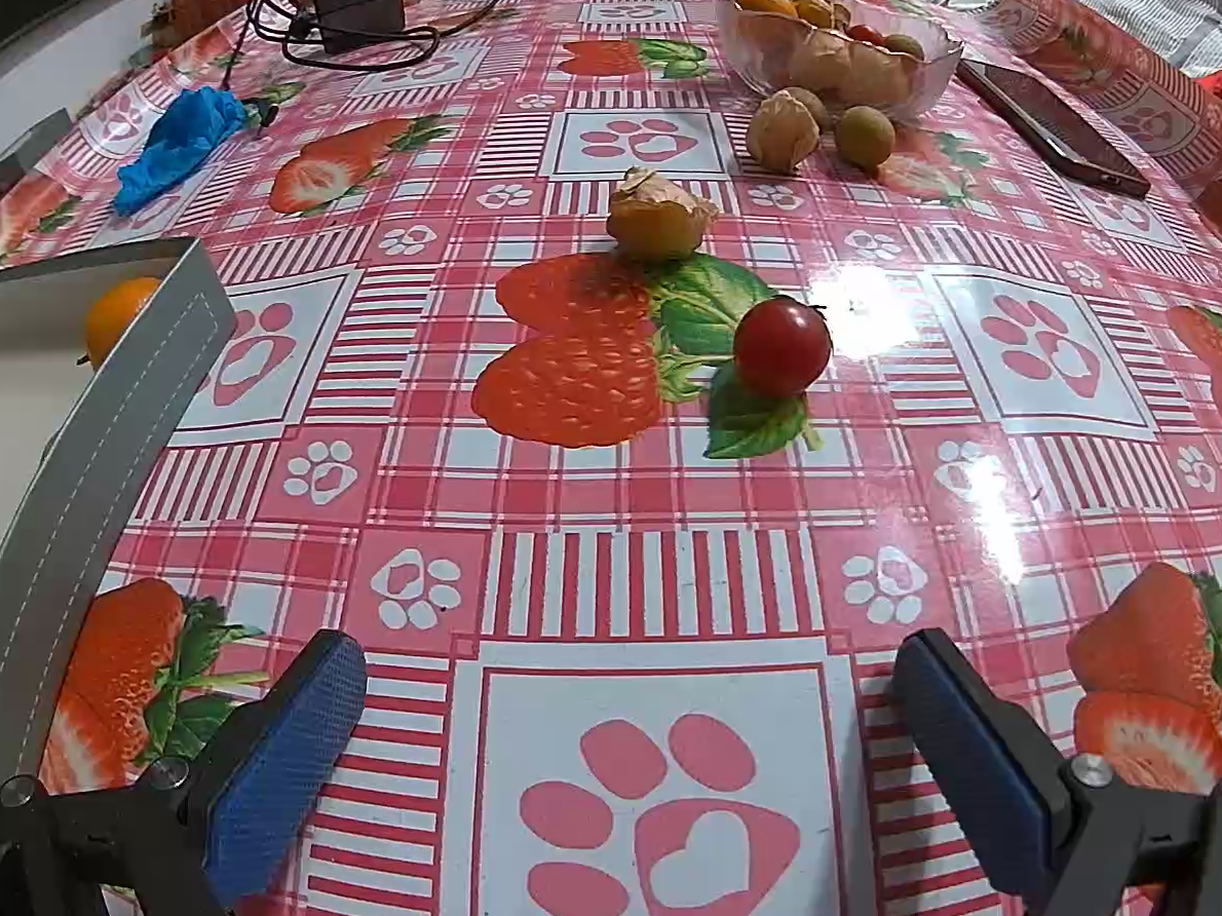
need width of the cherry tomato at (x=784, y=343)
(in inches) 0.9
